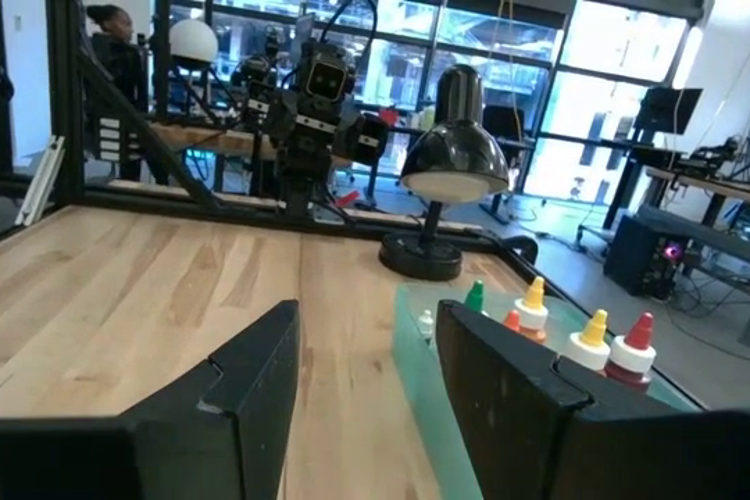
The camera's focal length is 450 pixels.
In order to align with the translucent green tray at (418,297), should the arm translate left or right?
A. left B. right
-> B
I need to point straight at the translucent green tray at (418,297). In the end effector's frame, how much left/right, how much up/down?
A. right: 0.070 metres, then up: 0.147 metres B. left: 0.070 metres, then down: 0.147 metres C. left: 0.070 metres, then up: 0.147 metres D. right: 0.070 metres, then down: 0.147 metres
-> D
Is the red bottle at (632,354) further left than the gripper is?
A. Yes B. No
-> B
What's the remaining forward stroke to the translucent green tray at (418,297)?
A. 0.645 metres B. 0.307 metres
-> B
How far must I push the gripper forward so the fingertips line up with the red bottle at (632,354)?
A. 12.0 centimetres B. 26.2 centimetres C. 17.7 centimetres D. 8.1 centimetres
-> C
